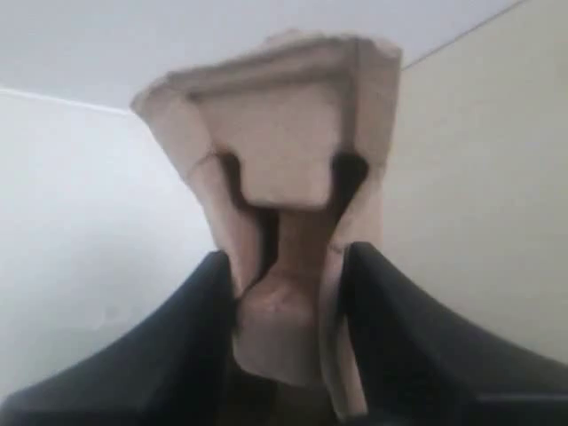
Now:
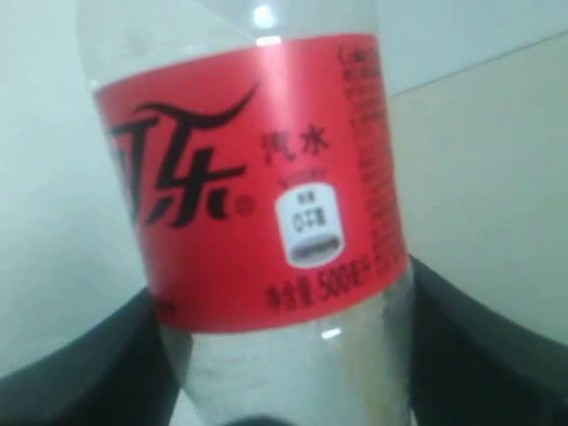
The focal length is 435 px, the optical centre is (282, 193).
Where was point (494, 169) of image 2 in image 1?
[412, 213]
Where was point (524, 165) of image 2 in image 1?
[440, 208]
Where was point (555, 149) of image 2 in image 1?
[466, 188]
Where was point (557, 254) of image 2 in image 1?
[489, 308]
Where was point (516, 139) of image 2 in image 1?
[427, 179]
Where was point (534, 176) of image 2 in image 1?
[451, 219]
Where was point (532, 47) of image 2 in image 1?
[424, 76]
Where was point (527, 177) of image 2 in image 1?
[445, 221]
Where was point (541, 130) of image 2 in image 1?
[449, 166]
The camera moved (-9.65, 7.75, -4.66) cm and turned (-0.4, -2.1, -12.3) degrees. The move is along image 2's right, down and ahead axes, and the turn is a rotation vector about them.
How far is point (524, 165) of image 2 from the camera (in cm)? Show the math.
In image 1: (440, 208)
Lens distortion: small
Without the rotation = (440, 208) rotated by (0.4, 2.1, 12.3) degrees = (451, 241)
Disparity in y = 241 − 165 = 76 px
Pixels from centre = 241 − 193 = 48 px
Depth = (focal length × move down − pixels from centre × move ahead) / disparity = (435 × 7.75 − 48 × (-4.66)) / 76 = (3371.25 − (-223.68)) / 76 = 3594.93 / 76 = 47.3 cm
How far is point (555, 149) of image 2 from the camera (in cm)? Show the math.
In image 1: (466, 188)
Lens distortion: small
Without the rotation = (466, 188) rotated by (0.4, 2.1, 12.3) degrees = (482, 227)
Disparity in y = 227 − 149 = 78 px
Pixels from centre = 227 − 193 = 34 px
Depth = (focal length × move down − pixels from centre × move ahead) / disparity = (435 × 7.75 − 34 × (-4.66)) / 78 = (3371.25 − (-158.44)) / 78 = 3529.69 / 78 = 45.3 cm
